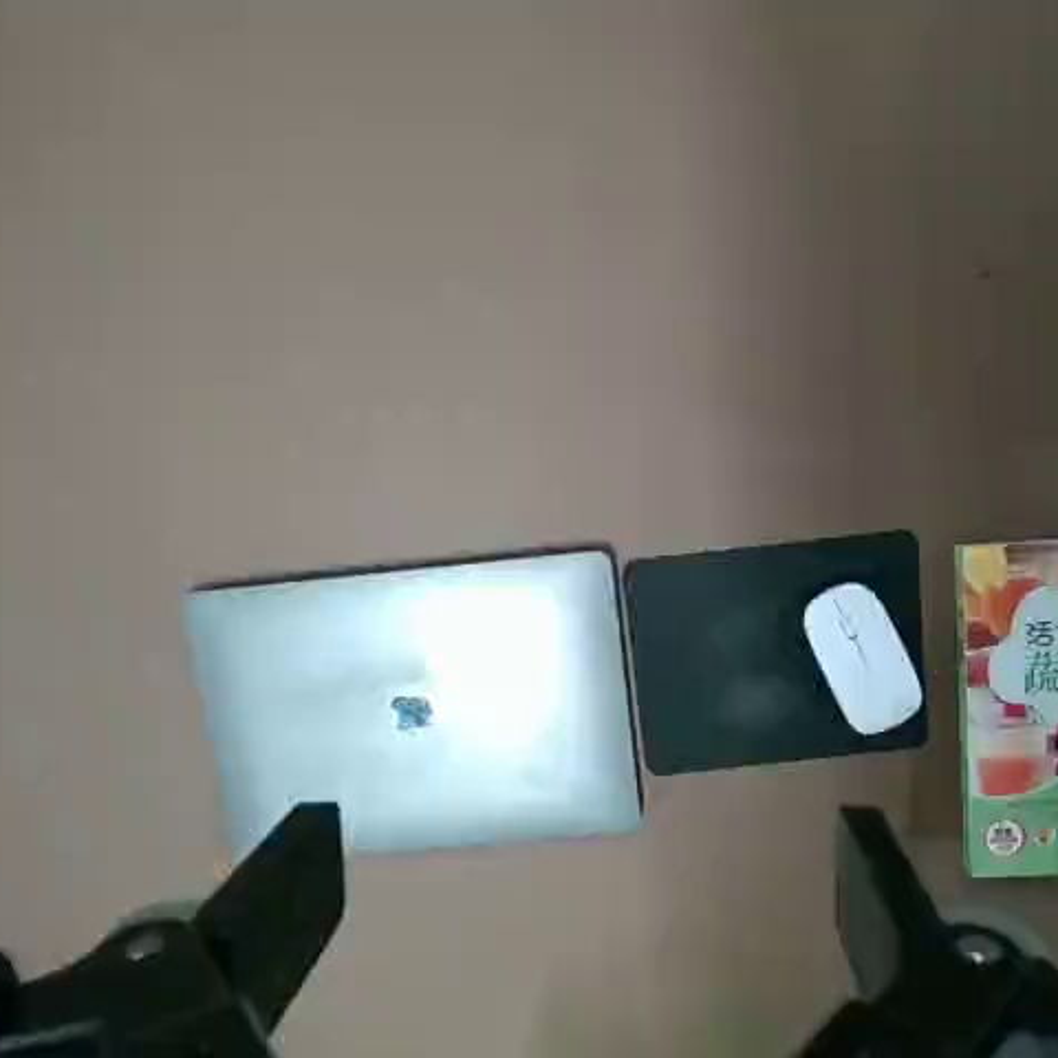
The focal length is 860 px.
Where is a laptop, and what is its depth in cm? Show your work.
Position in the image: (439, 699)
Endpoints: (208, 729), (627, 688)
Size in pixels = sqrt((627 - 208)^2 + (729 - 688)^2) = 421 px
Actual size ≈ 30.7 cm
Depth = focal length * actual size / size in pixels = 860 * 30.7 / 421 = 62.7 cm
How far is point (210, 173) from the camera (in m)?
0.557
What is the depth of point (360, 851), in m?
0.641
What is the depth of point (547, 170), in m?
0.558
